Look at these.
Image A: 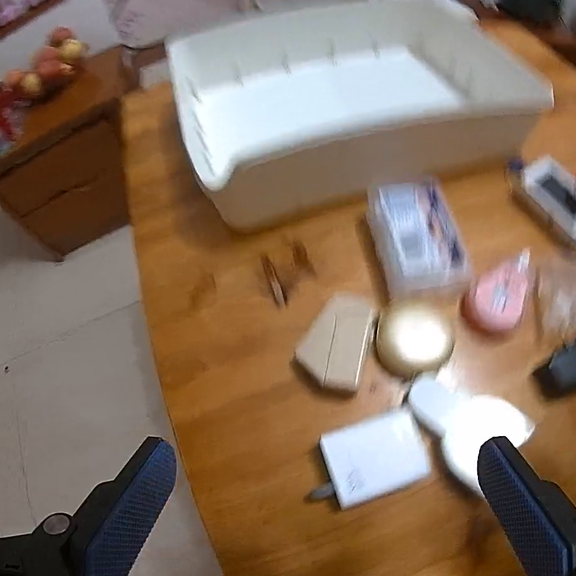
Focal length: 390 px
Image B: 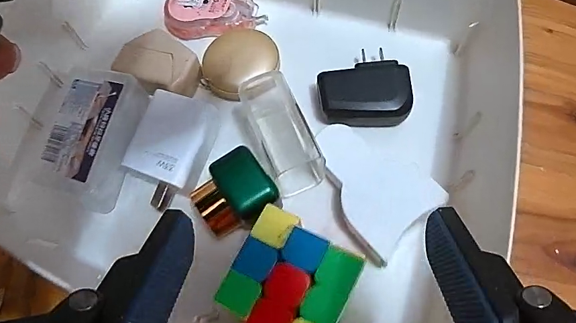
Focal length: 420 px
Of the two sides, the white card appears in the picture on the right.
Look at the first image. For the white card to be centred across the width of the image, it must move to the left.
